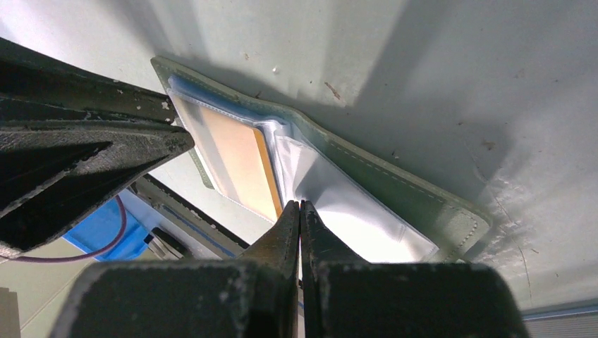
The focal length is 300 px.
nearer the camera? point (110,253) or point (213,35)
Point (213,35).
Guess how far point (474,249) is from the lens. Measure in m.
0.119 metres.
Tell me the distance from the viewpoint to point (216,25). Measure in m.
0.110 metres.
the depth at point (106,223) in m?
0.642 metres.
how far apart point (474,249) and point (216,25)
Measure in m.
0.131 metres.
Calculate the distance from point (30,213) to point (106,223). Measure in m.
0.611 metres.
